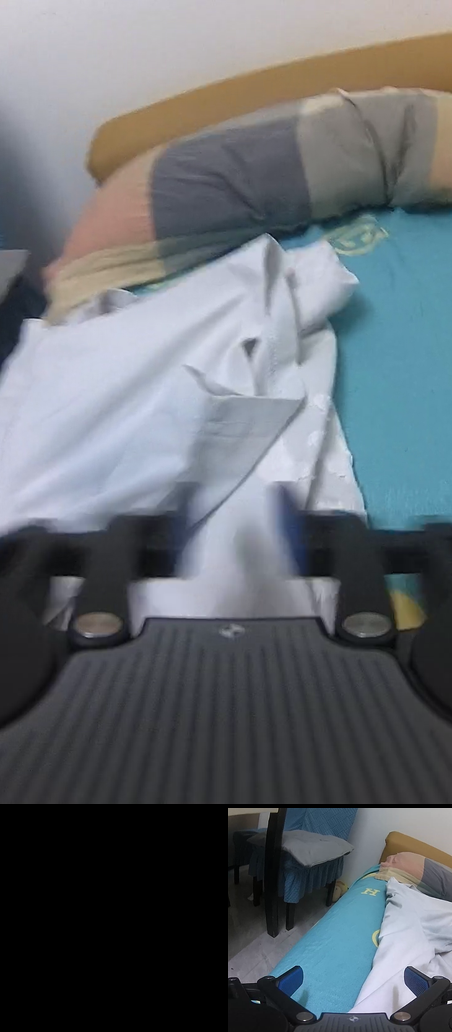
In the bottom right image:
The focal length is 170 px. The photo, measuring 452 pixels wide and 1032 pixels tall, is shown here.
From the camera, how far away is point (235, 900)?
3.078 feet

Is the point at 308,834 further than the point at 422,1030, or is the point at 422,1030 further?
the point at 308,834

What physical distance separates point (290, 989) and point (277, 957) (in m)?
0.643

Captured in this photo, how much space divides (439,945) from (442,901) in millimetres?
190

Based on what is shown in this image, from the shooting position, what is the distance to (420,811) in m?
0.755

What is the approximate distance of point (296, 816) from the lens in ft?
3.156

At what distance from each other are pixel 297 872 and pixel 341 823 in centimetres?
40.3

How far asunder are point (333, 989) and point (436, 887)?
53.0 cm

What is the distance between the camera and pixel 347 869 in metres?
1.142

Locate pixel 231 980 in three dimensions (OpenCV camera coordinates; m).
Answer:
(-0.068, 0.036, 0.082)

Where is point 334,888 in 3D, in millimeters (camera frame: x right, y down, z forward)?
(-34, -204, 1063)

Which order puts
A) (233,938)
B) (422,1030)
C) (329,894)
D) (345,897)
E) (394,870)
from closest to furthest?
(422,1030) < (345,897) < (394,870) < (233,938) < (329,894)

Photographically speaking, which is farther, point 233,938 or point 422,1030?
point 233,938

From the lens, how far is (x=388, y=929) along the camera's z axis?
281mm

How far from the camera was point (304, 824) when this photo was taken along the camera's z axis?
3.003 feet

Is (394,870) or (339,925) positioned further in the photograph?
(394,870)

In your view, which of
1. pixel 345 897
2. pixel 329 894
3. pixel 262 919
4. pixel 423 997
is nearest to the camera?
pixel 423 997

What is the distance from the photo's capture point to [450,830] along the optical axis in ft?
2.367

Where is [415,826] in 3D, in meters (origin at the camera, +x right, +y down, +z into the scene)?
(0.441, -0.572, 0.816)

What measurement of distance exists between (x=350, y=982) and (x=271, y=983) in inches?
5.91

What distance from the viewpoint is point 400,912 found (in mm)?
320

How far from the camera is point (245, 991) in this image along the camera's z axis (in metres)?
0.074

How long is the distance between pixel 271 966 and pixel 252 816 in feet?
4.386
